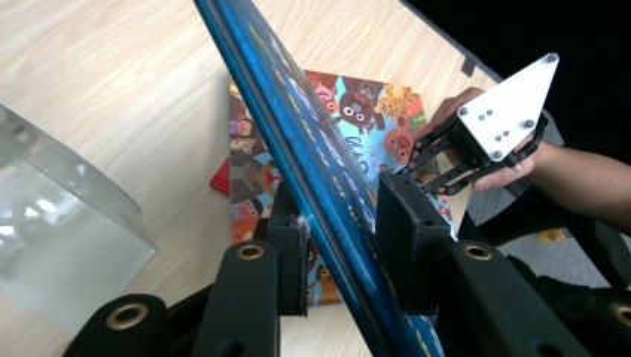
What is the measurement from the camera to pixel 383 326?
0.073 metres

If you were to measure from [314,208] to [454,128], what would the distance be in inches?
10.95

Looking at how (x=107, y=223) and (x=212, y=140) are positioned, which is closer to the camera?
(x=107, y=223)

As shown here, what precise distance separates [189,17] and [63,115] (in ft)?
0.609

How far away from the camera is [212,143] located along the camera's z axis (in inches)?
13.64

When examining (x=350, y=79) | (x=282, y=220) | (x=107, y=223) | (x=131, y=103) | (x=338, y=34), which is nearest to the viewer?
(x=282, y=220)

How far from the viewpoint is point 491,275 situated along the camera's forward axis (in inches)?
2.43

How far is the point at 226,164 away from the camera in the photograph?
333 millimetres

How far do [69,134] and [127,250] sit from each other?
12.4 centimetres

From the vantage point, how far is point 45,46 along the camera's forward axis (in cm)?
31.9

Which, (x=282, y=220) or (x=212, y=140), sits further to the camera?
(x=212, y=140)

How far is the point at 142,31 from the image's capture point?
1.191ft

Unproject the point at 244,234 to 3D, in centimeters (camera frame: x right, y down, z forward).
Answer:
(-6.2, 5.1, 29.1)

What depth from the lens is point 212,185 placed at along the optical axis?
325 millimetres

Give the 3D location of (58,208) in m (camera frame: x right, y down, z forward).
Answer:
(-0.219, 0.027, 0.274)

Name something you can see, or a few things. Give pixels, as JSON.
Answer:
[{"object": "clear plastic stand", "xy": [58, 223]}]

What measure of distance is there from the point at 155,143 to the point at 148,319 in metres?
0.308

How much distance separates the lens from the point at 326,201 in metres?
0.080
